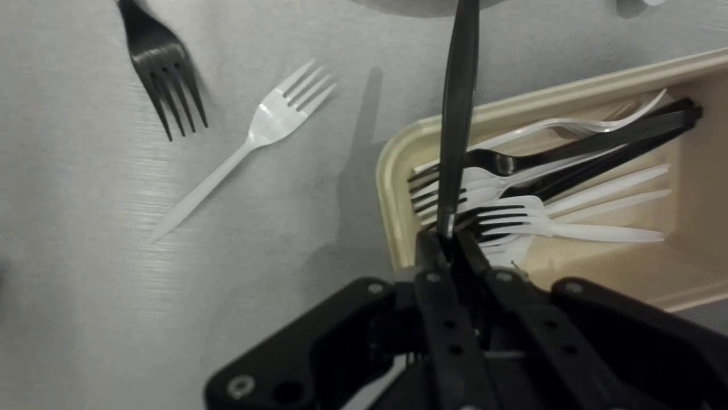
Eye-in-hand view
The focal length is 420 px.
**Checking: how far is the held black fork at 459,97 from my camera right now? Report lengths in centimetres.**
15.7

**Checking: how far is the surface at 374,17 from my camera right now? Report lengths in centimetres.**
22.4

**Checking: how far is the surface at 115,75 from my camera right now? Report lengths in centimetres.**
22.0

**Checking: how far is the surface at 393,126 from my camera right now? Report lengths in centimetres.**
24.6

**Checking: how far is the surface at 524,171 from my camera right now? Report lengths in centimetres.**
24.6

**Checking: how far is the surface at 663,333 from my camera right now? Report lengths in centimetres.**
10.0

